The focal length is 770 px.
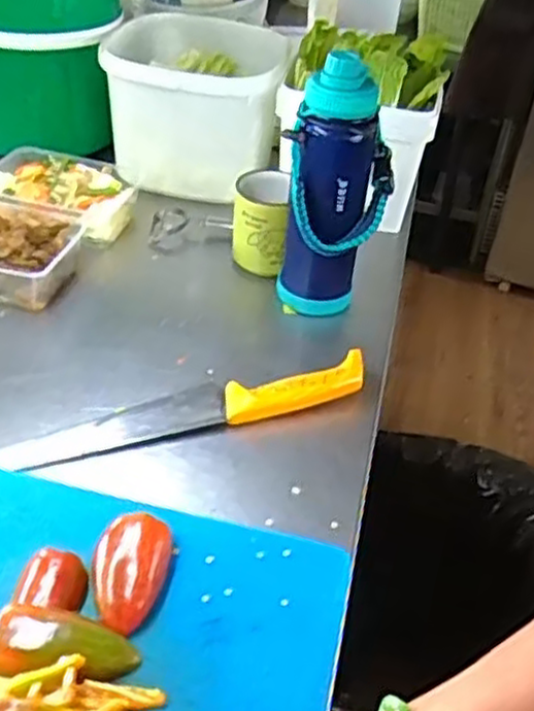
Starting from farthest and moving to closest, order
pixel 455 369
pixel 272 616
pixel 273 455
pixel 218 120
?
1. pixel 455 369
2. pixel 218 120
3. pixel 273 455
4. pixel 272 616

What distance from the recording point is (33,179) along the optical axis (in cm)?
88.1

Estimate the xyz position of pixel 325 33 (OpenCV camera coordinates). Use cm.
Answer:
(7.2, -40.3, 92.9)

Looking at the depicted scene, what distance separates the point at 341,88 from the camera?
2.204ft

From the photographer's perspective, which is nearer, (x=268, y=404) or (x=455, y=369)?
(x=268, y=404)

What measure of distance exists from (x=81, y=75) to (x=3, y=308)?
1.076 feet

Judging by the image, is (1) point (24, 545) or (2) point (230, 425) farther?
(2) point (230, 425)

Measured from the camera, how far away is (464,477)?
1.069m

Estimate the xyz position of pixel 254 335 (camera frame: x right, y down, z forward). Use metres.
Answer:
(-0.013, -0.022, 0.817)

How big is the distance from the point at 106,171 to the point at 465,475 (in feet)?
2.044

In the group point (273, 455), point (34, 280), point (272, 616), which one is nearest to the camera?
point (272, 616)

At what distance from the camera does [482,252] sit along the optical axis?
2305 millimetres

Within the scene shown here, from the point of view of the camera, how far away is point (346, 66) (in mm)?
663

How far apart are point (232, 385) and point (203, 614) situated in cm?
21.6

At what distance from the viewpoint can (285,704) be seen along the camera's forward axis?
50.1 cm

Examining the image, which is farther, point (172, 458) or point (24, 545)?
point (172, 458)

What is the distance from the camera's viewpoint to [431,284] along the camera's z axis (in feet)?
7.282

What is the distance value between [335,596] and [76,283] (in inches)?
17.99

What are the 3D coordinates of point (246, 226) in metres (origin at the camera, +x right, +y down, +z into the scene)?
(-0.022, -0.140, 0.828)

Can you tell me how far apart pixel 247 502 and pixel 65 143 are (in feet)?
1.990

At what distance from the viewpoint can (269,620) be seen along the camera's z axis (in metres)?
0.540

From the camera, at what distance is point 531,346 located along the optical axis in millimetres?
2055

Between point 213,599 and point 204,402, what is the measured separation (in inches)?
7.72
